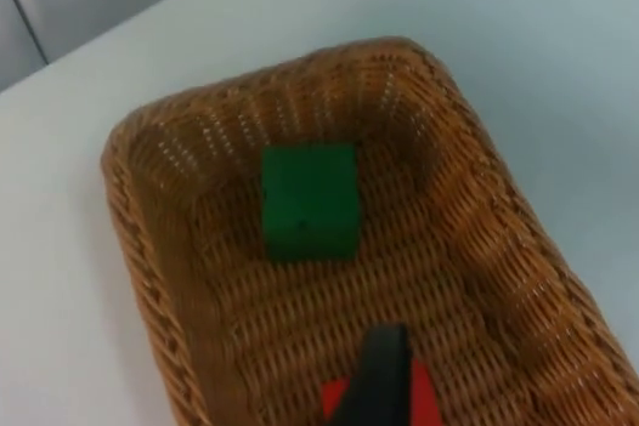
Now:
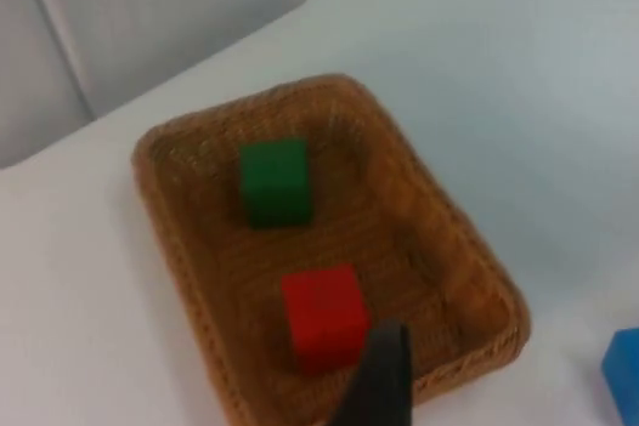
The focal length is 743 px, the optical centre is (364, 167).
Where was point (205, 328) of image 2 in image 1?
out of view
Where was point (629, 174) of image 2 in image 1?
out of view
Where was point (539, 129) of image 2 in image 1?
out of view
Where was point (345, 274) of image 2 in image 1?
[416, 383]
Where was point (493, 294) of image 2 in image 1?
[626, 425]
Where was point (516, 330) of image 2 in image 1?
out of view
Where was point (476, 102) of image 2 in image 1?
[570, 74]
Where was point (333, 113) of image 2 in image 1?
[386, 94]
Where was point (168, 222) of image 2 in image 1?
[156, 277]
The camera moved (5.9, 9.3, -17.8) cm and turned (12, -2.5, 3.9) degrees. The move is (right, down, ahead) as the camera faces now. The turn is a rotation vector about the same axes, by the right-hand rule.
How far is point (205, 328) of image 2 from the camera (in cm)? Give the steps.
In image 1: out of view, so can't triangulate
Depth ≈ 46.4 cm
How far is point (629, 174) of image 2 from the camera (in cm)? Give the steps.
In image 1: out of view, so can't triangulate
Depth ≈ 62.4 cm
